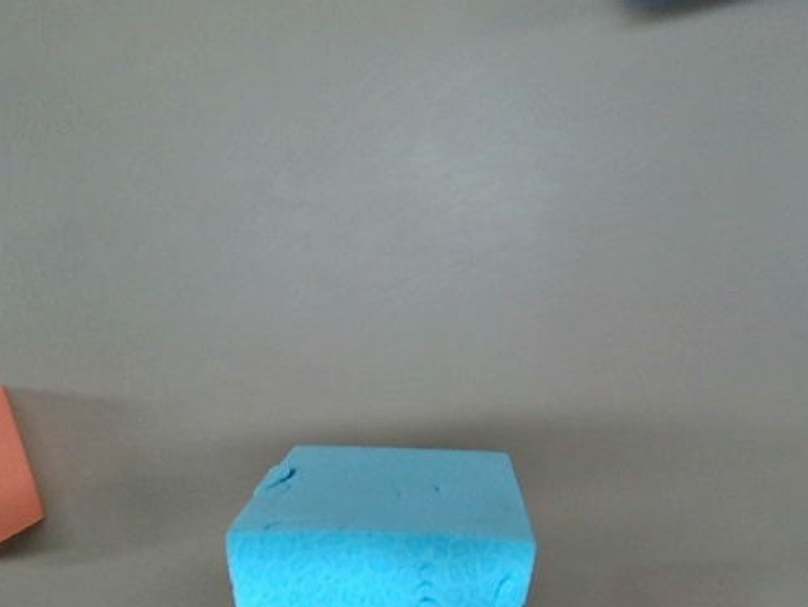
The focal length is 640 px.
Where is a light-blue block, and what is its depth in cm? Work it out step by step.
Pixel: (381, 562)
Endpoints: (236, 604), (522, 604)
Span in pixels = 522 - 236 = 286 px
Real span ≈ 5.3 cm
Depth = focal length · real span / span in pixels = 640 · 5.3 / 286 = 11.9 cm
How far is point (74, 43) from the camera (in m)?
0.262
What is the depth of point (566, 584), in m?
0.290
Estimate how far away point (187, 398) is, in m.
0.279
